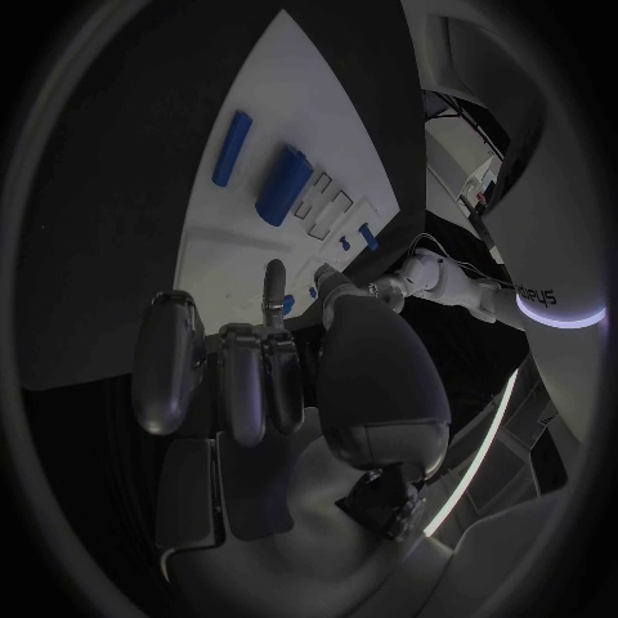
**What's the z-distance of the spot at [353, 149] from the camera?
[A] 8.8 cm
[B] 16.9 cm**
[B] 16.9 cm

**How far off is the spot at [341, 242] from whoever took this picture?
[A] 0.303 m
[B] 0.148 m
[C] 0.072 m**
[A] 0.303 m

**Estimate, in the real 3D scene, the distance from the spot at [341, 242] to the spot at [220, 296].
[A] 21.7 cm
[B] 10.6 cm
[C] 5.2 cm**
[A] 21.7 cm

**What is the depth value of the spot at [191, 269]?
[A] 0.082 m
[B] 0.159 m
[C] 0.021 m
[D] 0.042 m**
[B] 0.159 m

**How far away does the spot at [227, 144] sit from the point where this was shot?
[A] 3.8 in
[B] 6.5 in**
[A] 3.8 in

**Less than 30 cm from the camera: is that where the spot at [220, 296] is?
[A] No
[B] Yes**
[B] Yes

